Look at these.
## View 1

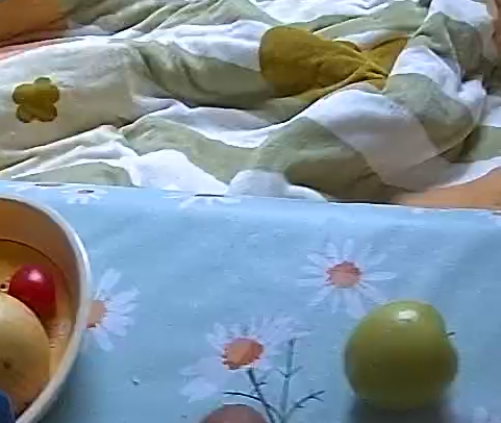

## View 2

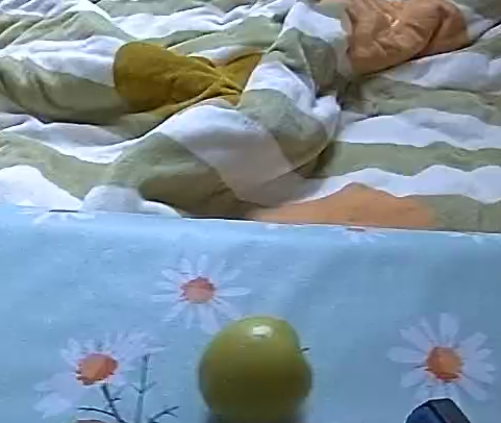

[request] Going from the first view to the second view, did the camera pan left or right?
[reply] right
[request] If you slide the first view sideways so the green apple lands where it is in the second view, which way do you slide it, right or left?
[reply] left
